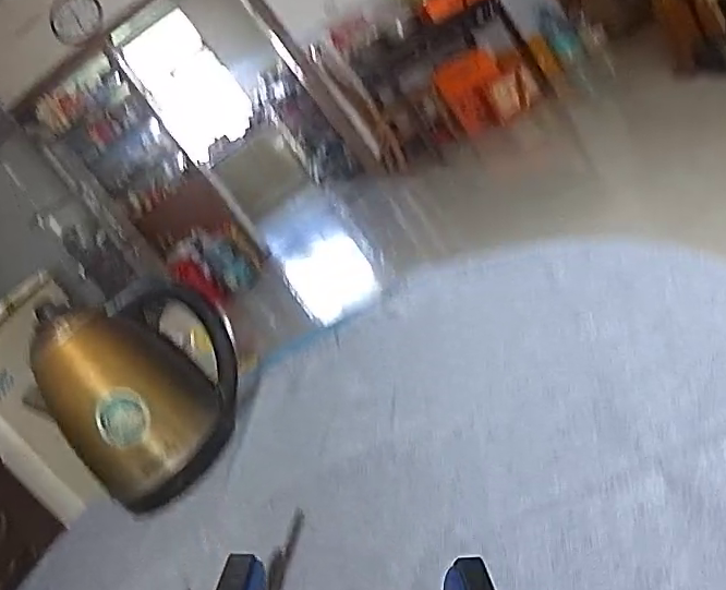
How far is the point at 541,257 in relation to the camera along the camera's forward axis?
57.1 centimetres

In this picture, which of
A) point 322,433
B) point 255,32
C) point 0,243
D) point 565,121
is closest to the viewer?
point 322,433

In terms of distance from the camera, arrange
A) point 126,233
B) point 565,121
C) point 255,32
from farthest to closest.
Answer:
1. point 255,32
2. point 126,233
3. point 565,121

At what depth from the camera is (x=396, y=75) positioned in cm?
397.2

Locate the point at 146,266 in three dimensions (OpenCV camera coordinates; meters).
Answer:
(-1.240, -0.185, 3.728)

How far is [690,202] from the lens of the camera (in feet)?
5.84

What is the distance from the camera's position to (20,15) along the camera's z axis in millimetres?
3949

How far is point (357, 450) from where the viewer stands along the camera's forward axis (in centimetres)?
48.3

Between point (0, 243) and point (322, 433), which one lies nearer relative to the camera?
point (322, 433)

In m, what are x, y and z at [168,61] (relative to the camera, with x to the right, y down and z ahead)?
(-1.347, -1.686, 4.413)

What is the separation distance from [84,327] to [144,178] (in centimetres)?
410.6

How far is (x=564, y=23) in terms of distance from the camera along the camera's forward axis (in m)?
4.22

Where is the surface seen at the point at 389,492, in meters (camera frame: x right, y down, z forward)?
(0.017, 0.125, 0.413)

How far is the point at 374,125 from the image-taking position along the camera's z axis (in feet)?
14.60

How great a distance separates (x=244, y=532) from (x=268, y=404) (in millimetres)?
197

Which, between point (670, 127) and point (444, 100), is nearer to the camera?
point (670, 127)

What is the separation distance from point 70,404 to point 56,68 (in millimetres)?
4310

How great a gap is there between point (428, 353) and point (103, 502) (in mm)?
435

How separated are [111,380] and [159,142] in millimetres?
4141

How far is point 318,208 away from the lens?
15.143ft

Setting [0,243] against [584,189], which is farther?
[0,243]

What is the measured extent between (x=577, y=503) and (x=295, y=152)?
15.232ft

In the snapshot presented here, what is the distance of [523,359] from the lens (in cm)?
45.4
